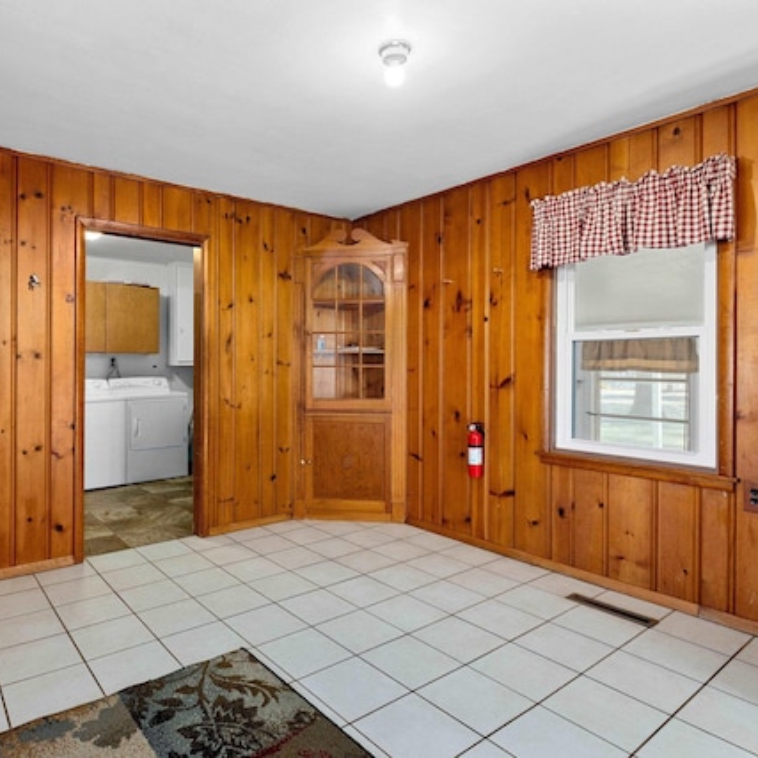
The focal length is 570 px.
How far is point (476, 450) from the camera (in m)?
3.693
